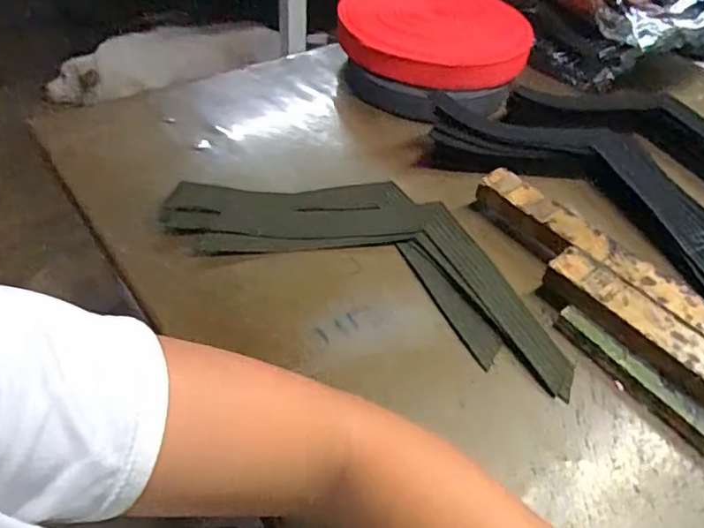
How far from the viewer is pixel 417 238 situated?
1.850 ft

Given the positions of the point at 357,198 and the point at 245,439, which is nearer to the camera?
the point at 245,439

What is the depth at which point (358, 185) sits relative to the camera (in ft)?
2.01

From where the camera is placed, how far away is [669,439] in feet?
1.45

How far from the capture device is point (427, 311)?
1.676 feet

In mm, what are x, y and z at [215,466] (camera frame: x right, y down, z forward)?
(-60, 90, 269)

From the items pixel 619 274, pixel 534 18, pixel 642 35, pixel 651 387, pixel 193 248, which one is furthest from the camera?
pixel 534 18

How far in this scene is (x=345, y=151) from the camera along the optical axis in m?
0.70

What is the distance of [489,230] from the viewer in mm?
584

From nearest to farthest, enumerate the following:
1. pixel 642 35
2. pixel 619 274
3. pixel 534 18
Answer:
pixel 619 274 < pixel 642 35 < pixel 534 18

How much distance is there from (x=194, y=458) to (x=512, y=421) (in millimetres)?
261

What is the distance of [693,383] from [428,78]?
17.61 inches

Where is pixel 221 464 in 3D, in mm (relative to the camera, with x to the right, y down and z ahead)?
(-58, 89, 269)

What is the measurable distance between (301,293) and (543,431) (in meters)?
0.23

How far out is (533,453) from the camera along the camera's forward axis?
426 mm

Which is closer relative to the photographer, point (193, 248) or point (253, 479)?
point (253, 479)

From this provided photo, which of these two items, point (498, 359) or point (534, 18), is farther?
point (534, 18)

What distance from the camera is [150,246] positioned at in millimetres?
567

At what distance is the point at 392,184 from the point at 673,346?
0.30 m

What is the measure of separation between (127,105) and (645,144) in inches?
23.01

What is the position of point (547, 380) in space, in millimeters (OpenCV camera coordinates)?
(156, 93, 471)

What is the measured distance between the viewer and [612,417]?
1.470 ft

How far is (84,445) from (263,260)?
0.33 metres
